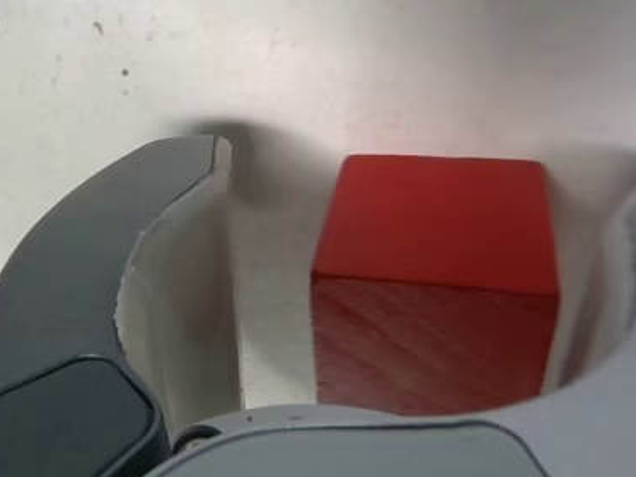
depth at point (242, 288): 17.7 cm
sensor-to-point (92, 26) distance: 13.7 cm
depth at point (275, 440): 6.2 cm
point (583, 259) range from camera: 14.9 cm
nearer to lens (point (498, 201) / point (53, 317)): point (53, 317)
point (457, 186) distance from lens: 13.1 cm
3D distance between point (53, 317) and point (498, 201): 8.2 cm
